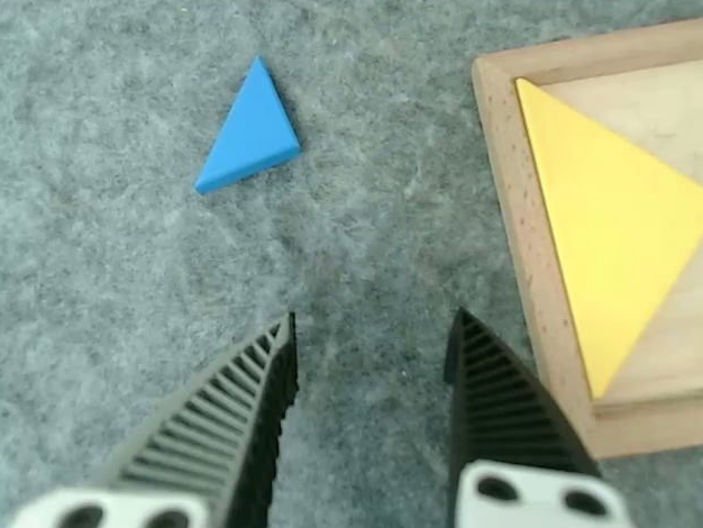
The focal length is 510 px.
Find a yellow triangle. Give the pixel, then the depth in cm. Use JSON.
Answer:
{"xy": [611, 219], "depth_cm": 14.0}

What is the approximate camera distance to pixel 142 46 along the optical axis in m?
0.163

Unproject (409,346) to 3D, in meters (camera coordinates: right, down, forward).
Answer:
(0.016, 0.023, 0.144)

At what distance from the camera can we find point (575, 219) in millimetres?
141

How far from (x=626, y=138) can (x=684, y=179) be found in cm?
1.9

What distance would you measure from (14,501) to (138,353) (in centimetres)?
5.3

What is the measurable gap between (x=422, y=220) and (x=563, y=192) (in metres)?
0.039

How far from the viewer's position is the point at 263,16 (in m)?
0.162

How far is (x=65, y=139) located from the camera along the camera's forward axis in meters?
0.159

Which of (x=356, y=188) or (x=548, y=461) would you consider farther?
(x=356, y=188)

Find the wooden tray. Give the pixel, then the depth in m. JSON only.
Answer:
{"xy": [509, 175], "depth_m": 0.145}

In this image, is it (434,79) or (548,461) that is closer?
(548,461)

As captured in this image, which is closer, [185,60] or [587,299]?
[587,299]

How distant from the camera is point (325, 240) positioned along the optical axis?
0.491 feet

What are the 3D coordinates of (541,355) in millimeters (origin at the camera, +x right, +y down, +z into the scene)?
(50, 24, 137)

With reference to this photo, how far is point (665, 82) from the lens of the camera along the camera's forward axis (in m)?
0.149

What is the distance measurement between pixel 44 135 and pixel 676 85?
19.1 cm

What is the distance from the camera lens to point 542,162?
144 mm

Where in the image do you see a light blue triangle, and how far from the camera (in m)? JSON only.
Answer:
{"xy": [248, 132], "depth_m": 0.152}

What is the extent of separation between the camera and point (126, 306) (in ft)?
0.490
